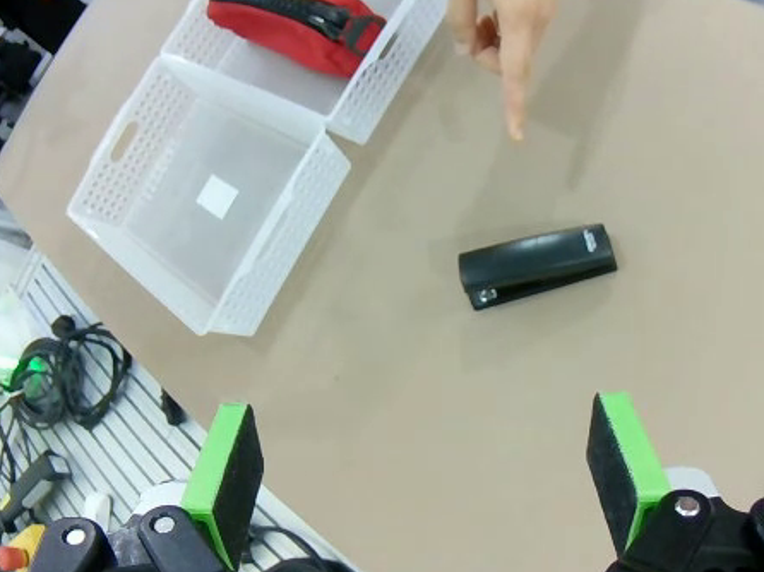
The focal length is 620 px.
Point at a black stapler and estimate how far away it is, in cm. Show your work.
Position in the image: (519, 268)
Endpoints: (463, 283), (609, 243)
Span in the image = sqrt((609 - 463)^2 + (283 - 243)^2) = 151 px
Actual span: about 11.1 cm
Depth = focal length * actual span / span in the image = 620 * 11.1 / 151 = 45.6 cm
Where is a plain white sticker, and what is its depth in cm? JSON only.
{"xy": [218, 194], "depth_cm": 65.0}
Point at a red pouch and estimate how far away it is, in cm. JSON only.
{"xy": [324, 28], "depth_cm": 55.4}
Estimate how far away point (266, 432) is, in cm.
53.8
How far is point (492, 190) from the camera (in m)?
0.527
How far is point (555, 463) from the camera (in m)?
0.436
